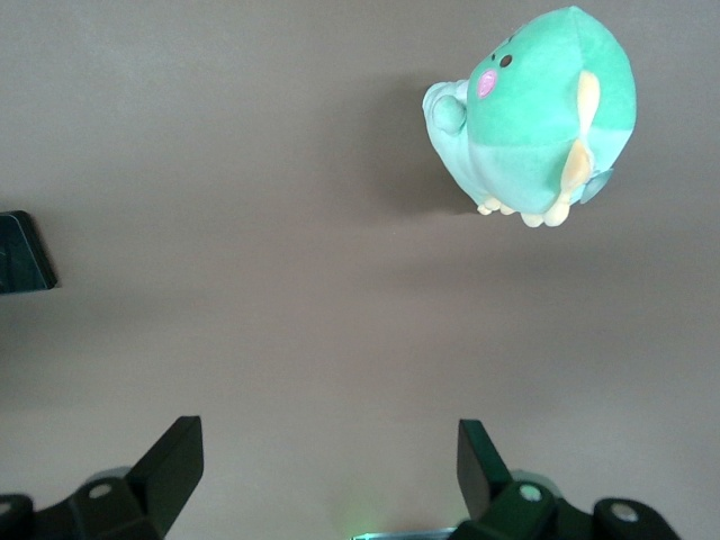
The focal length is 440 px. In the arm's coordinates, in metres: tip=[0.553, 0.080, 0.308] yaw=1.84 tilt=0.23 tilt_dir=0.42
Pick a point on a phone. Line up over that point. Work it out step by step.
Phone: at (20, 251)
Where the gripper would land: (338, 228)
Gap right in the picture ~ -0.323 m
Gap up in the picture ~ -0.013 m
Picture right, in the arm's axes = (cos(yaw), sin(yaw)) = (cos(1.84), sin(1.84)) = (-0.266, 0.964)
Picture up, in the arm's axes = (-sin(yaw), cos(yaw)) = (-0.964, -0.266)
Move = gap right * picture right + gap up * picture up = -0.323 * (-0.266, 0.964) + (-0.013) * (-0.964, -0.266) = (0.098, -0.308) m
Target = tip + move = (0.553, 0.080) + (0.098, -0.308) = (0.651, -0.228) m
Distance to move = sqrt(0.098**2 + (-0.308)**2) = 0.323 m
Lined up before moving (within 0.02 m)? 0.323 >= 0.02, so no
